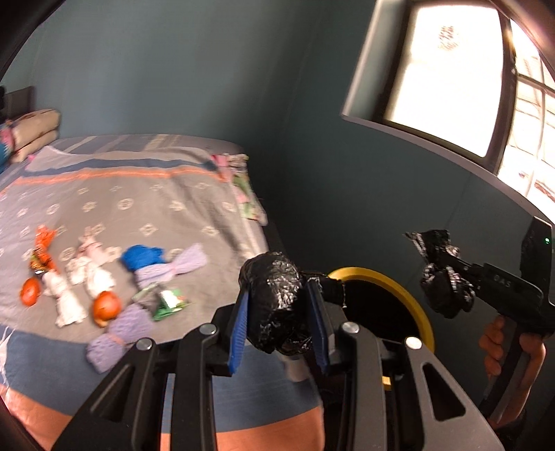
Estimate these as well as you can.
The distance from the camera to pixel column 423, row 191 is 474 millimeters.
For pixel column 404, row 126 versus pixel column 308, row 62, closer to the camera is pixel column 404, row 126.
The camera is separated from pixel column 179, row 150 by 814 millimeters.
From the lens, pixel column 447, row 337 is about 346 millimeters away.
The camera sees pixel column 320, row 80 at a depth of 1048 millimeters.
